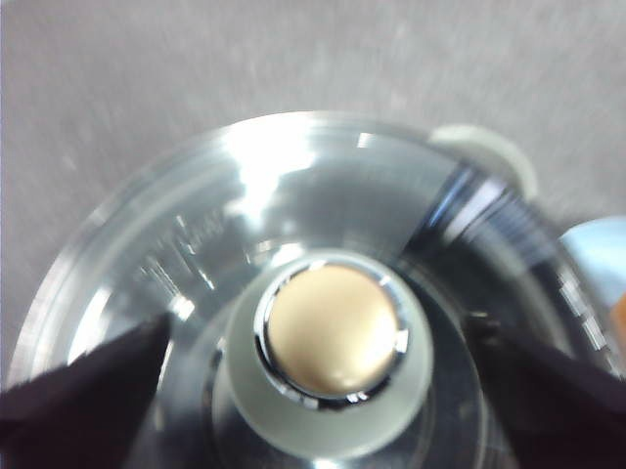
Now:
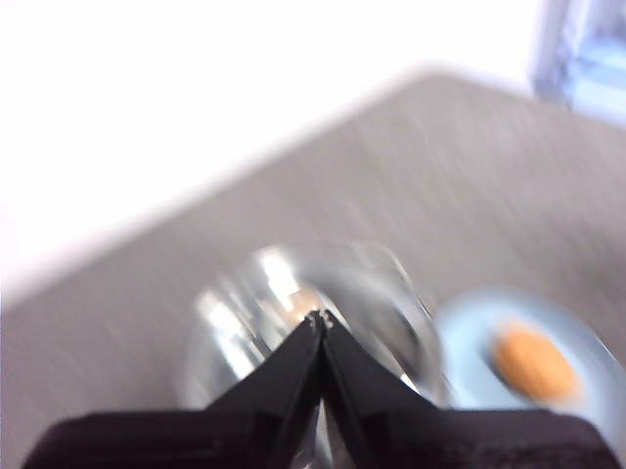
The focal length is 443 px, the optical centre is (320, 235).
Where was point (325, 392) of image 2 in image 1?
on the gripper
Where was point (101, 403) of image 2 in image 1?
out of view
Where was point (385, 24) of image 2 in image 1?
out of view
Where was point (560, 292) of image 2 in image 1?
out of view
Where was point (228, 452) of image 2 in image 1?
on the gripper
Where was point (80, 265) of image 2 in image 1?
out of view
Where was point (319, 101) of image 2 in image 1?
out of view
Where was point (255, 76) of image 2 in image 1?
out of view
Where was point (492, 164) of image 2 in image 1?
out of view
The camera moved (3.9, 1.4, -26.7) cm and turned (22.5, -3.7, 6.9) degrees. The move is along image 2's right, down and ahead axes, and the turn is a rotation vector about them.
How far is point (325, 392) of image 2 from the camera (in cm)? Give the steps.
Match in image 1: it moves with the camera, so can't triangulate
Estimated depth: about 11.3 cm
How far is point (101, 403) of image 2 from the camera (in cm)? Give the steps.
Match in image 1: out of view, so can't triangulate
Estimated depth: about 53.9 cm
